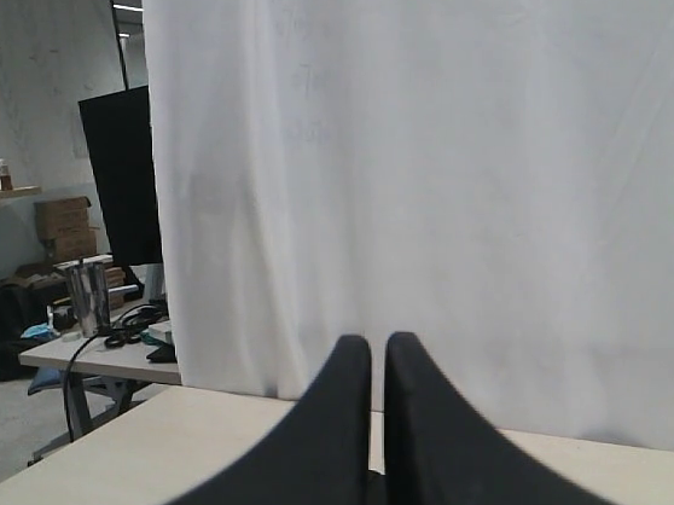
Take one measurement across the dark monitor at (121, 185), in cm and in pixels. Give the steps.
True size ~ 39.0 cm
Edges: (113, 93), (128, 264)
Size in pixels = sqrt((128 - 113)**2 + (264 - 93)**2) = 172 px
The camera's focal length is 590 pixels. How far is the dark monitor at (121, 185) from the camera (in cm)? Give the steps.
Distance from the camera = focal length * true size / size in pixels = 590 * 39.0 / 172 = 133.8 cm
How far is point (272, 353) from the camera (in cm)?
92.8
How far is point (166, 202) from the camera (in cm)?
96.8
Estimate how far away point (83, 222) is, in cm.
444.0
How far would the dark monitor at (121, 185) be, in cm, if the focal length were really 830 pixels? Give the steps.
Distance from the camera = focal length * true size / size in pixels = 830 * 39.0 / 172 = 188.2 cm
